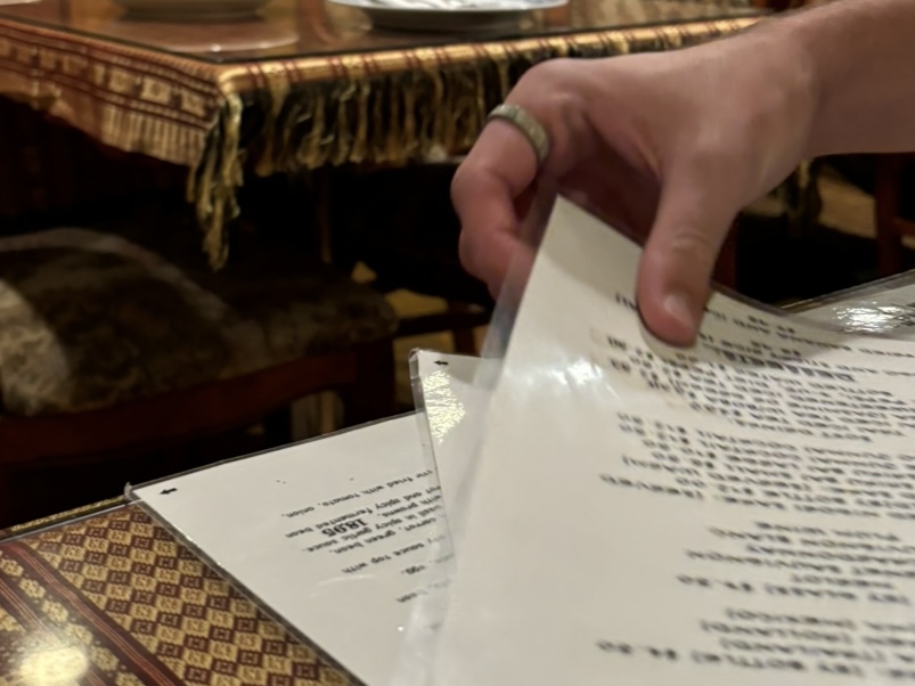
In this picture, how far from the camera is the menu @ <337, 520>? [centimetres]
97.9
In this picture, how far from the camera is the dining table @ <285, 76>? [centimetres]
156.2
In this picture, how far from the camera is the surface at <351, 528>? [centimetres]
97.5
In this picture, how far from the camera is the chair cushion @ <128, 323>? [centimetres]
168.0
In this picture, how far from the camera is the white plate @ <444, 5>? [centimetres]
175.7
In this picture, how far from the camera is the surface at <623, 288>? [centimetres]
97.6
